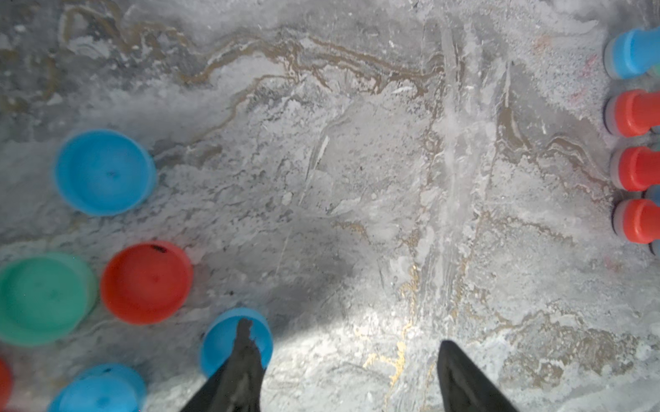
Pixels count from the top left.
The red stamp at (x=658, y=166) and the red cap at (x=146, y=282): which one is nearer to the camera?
The red cap

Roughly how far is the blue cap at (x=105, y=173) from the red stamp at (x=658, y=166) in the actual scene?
26.7 centimeters

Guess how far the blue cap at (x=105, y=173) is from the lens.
10.0 centimeters

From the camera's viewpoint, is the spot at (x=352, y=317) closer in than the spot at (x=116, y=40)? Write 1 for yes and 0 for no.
0

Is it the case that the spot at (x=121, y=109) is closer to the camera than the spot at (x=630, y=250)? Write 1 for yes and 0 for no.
1

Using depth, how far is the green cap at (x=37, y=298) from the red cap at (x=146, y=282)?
3.0 centimeters

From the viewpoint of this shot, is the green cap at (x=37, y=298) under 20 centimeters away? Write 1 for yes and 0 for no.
1

